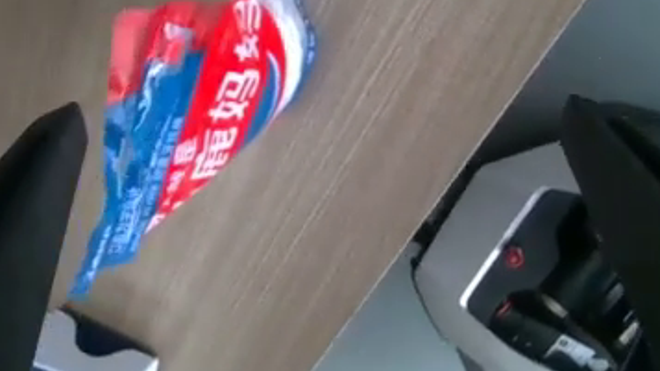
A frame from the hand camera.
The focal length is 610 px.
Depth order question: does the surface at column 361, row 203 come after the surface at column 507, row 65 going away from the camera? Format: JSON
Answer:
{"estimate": true}
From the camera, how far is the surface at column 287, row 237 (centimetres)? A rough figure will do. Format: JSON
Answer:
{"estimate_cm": 44}
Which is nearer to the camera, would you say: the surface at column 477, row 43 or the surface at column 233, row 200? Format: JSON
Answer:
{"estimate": "surface at column 477, row 43"}
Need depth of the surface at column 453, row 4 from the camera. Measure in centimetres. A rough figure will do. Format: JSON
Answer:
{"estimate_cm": 35}
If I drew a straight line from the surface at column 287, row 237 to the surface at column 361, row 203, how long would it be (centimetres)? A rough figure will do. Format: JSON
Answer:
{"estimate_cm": 6}
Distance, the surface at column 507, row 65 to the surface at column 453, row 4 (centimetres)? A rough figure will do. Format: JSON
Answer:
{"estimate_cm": 5}
